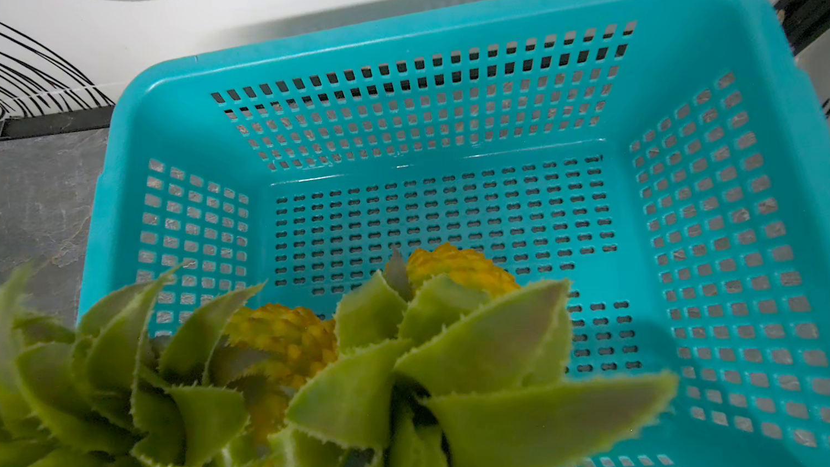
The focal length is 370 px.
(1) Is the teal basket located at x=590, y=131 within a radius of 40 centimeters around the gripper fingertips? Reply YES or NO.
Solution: YES.
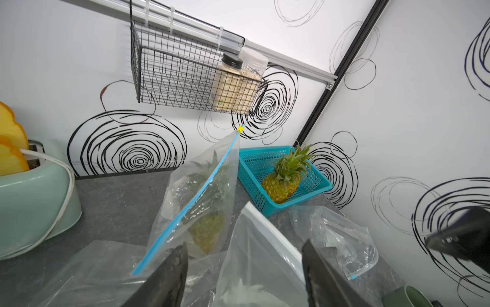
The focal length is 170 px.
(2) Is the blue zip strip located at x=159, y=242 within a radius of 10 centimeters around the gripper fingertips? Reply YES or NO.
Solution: NO.
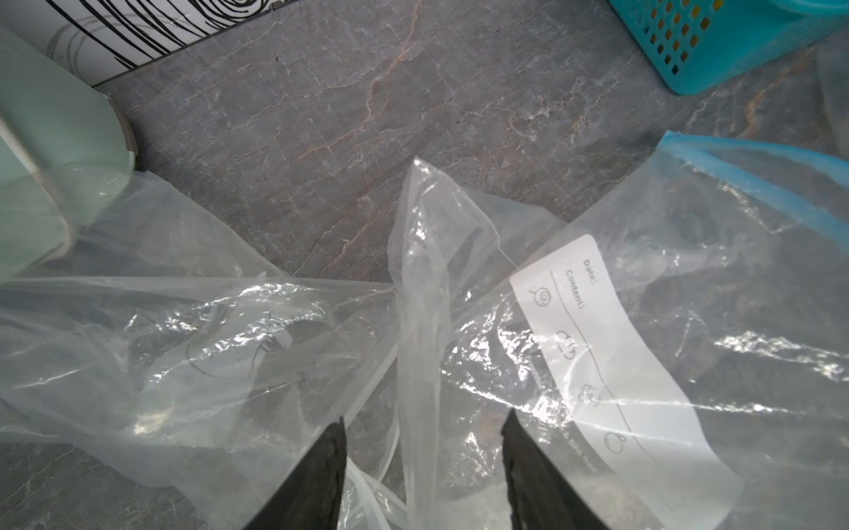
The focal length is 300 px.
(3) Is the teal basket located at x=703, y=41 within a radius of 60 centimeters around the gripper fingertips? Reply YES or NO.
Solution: YES.
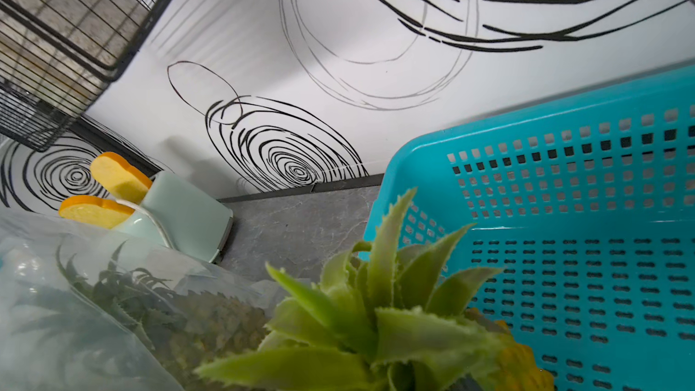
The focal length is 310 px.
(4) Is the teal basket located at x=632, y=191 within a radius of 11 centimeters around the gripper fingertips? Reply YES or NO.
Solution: NO.
